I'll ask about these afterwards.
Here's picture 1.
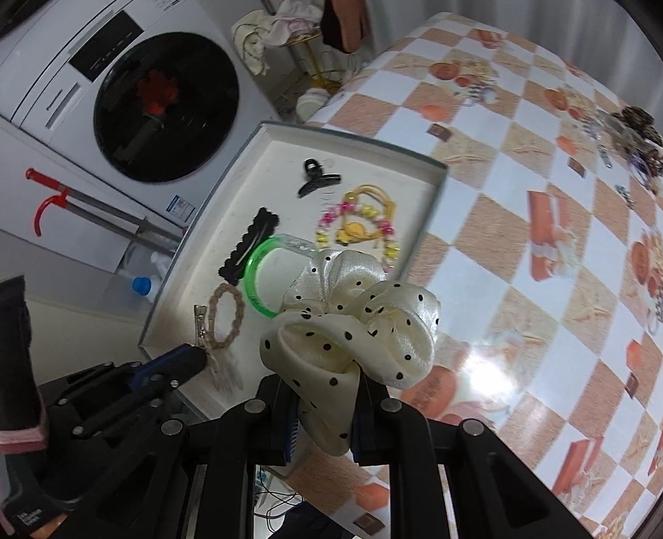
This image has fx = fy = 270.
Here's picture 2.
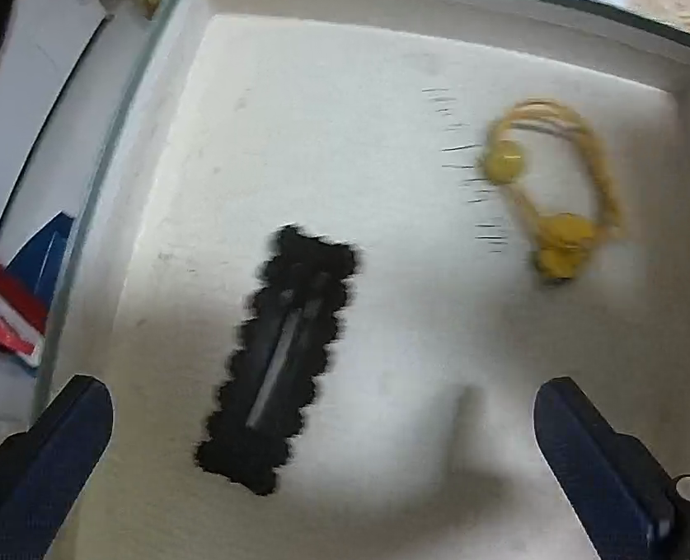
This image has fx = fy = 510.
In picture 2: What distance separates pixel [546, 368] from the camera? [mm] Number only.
154

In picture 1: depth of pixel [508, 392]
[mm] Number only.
177

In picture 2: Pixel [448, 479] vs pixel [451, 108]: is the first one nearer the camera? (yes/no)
yes

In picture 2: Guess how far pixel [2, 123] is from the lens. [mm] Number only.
689

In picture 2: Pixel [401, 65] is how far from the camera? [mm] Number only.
179

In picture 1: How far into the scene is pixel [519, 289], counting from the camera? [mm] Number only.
199

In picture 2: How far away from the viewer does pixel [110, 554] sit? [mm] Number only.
151

